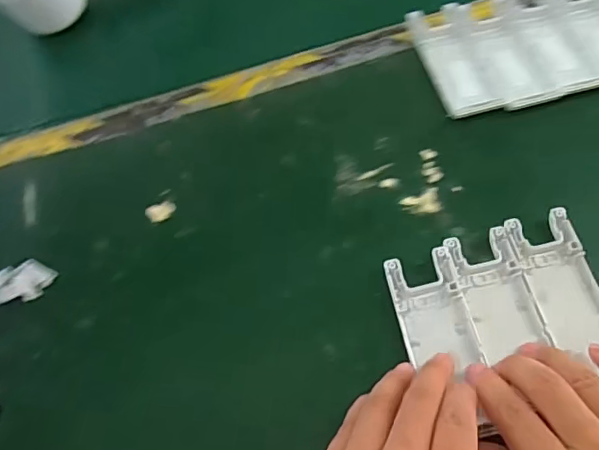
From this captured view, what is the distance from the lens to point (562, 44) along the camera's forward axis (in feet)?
1.230

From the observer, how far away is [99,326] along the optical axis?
0.315 m

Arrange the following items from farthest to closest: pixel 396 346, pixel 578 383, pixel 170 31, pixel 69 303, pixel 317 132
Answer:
1. pixel 170 31
2. pixel 317 132
3. pixel 69 303
4. pixel 396 346
5. pixel 578 383

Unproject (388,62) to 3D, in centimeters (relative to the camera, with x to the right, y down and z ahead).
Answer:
(6.8, -12.3, 39.0)

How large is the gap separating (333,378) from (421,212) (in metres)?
0.119

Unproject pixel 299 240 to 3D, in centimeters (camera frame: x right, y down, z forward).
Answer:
(0.1, 1.0, 32.9)

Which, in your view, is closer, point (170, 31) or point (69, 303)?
point (69, 303)

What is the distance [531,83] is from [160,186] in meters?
0.272

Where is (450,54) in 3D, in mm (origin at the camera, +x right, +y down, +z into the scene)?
(114, -128, 381)

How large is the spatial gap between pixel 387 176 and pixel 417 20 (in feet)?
0.458

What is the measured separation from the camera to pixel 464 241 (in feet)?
1.033

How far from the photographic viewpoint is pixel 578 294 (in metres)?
0.287

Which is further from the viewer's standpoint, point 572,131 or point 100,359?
point 572,131

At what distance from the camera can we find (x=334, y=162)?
1.167 feet

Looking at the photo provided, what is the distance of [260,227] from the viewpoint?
34.0 centimetres

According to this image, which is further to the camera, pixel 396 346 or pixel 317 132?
pixel 317 132

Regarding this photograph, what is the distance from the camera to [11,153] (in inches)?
15.80

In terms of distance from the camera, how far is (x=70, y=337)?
0.312 meters

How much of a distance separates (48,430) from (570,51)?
41.7cm

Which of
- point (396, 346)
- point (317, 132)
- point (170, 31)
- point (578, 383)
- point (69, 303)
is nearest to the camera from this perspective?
point (578, 383)

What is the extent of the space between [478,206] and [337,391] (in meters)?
0.146

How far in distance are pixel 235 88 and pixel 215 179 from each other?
8.3cm

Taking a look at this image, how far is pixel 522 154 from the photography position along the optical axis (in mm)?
336
